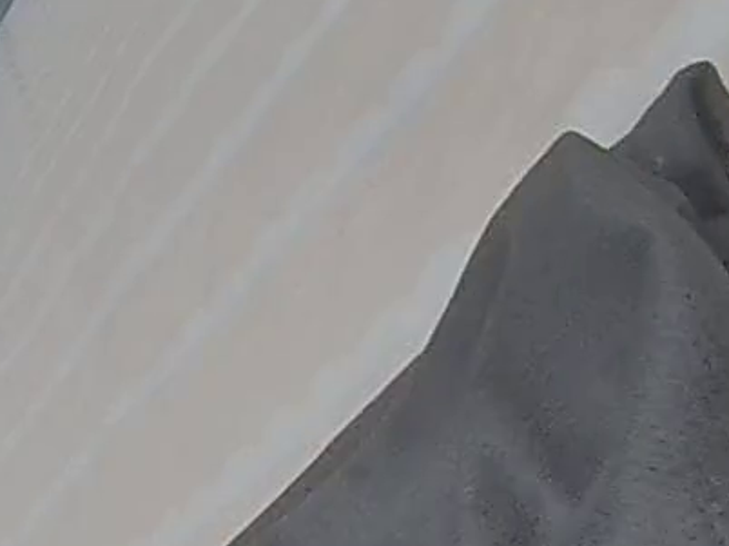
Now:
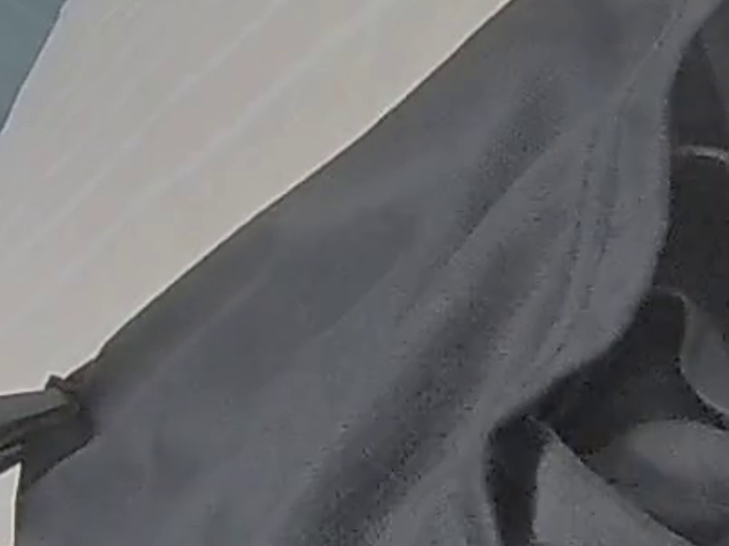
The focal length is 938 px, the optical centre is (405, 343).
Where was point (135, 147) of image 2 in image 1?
[93, 342]
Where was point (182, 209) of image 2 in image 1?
[177, 421]
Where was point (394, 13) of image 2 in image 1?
[397, 145]
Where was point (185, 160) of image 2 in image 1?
[163, 356]
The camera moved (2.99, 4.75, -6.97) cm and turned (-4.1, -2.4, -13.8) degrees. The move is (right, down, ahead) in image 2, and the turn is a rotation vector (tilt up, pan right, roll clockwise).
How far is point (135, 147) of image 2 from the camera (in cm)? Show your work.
Same point in image 1: (93, 342)
Lens distortion: too large to triangulate
Depth by eye ~ 55.8 cm
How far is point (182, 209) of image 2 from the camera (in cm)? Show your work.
Same point in image 1: (177, 421)
Lens distortion: small
With the camera's turn undone = (177, 421) rotated by (4.1, 2.4, 13.8) degrees = (214, 303)
Parallax in y = 303 - 209 = 94 px
Pixels from centre = 303 - 343 = -40 px
Depth = (focal length * move down - pixels from centre * move ahead) / parallax = (938 * 4.75 - (-40) * (-6.97)) / 94 = (4455.5 - 278.8) / 94 = 4176.7 / 94 = 44.4 cm
